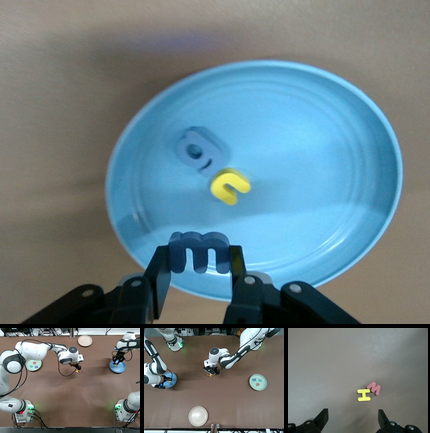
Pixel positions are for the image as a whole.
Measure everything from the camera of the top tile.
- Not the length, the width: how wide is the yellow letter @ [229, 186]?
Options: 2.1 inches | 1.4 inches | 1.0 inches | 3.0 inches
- 1.0 inches
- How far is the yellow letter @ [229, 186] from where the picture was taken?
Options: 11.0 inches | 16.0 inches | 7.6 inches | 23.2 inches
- 7.6 inches
